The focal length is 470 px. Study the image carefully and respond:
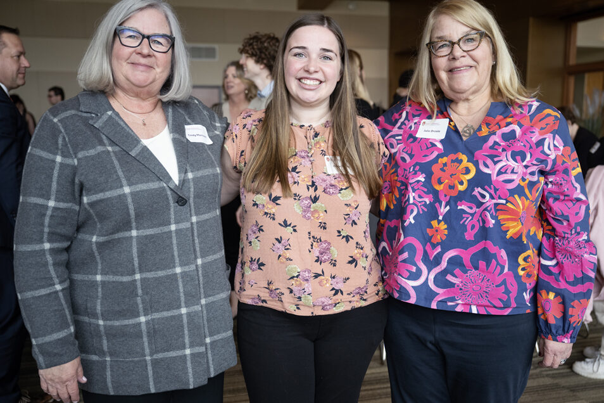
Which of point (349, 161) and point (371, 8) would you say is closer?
point (349, 161)

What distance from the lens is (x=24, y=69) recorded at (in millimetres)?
3082

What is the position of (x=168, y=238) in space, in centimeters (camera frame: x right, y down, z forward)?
(-39, 11, 139)

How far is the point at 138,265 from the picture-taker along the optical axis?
1.36m

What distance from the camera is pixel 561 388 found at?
299 cm

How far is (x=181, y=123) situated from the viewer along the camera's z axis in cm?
154

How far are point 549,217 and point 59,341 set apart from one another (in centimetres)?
155

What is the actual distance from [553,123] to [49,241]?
1575 millimetres

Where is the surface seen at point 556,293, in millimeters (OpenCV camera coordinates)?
(833, 302, 1540)

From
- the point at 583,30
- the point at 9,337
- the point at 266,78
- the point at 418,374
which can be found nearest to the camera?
the point at 418,374

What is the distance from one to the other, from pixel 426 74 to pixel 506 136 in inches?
15.5

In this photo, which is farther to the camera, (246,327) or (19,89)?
(19,89)

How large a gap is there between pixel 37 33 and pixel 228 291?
988cm

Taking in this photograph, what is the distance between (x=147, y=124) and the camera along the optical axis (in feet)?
4.88

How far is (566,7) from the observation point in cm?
655

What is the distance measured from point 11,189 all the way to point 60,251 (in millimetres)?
1150

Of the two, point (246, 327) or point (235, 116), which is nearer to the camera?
point (246, 327)

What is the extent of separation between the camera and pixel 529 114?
1571 mm

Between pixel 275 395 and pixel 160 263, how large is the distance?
1.91ft

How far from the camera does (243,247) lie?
1.59 m

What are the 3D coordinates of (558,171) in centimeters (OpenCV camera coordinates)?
(83, -10, 153)

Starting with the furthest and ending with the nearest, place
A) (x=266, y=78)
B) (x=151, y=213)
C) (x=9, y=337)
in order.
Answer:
(x=266, y=78)
(x=9, y=337)
(x=151, y=213)

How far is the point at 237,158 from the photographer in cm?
165
